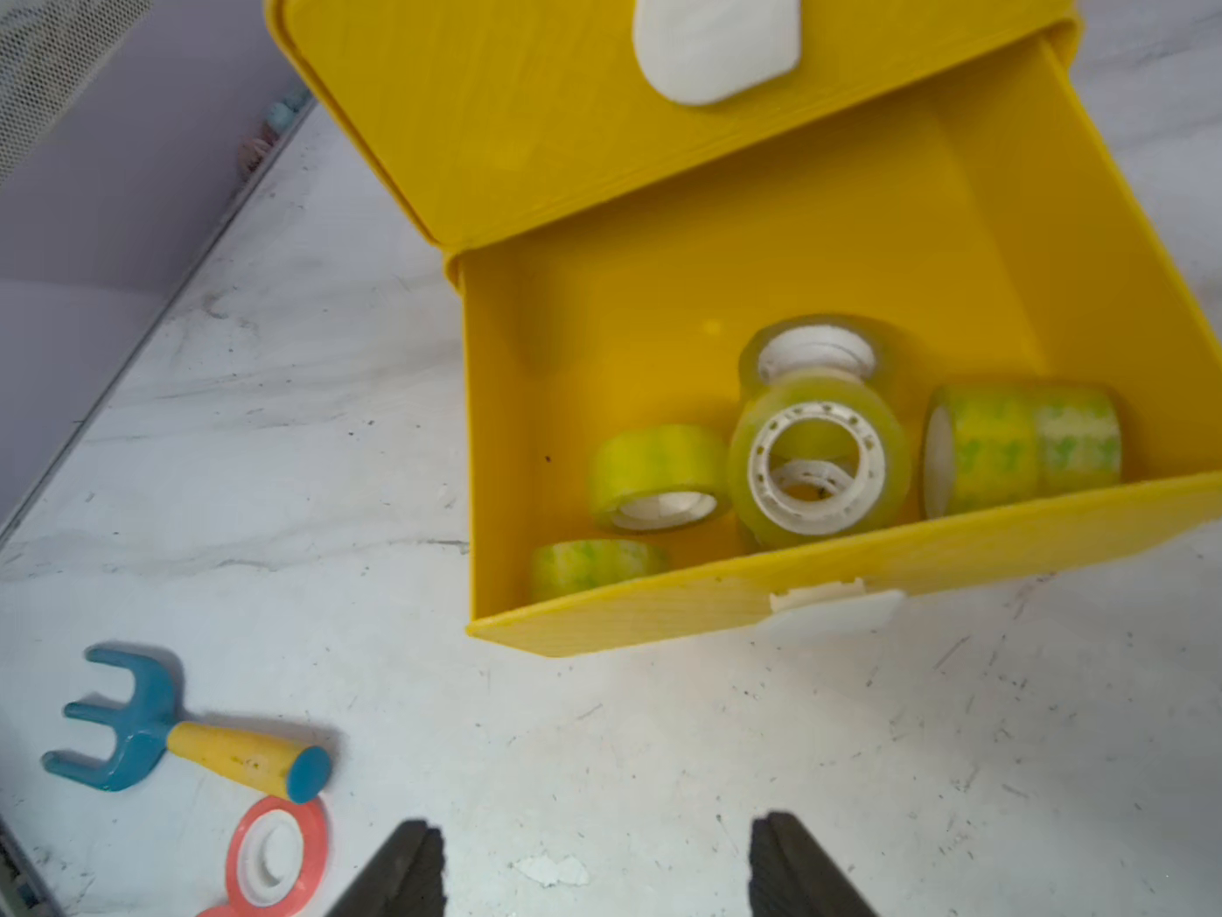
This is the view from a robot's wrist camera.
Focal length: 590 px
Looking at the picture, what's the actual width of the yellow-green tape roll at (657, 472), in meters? 0.041 meters.
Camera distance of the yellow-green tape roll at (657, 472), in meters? 0.175 meters.
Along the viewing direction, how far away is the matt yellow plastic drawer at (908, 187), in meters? 0.223 meters.
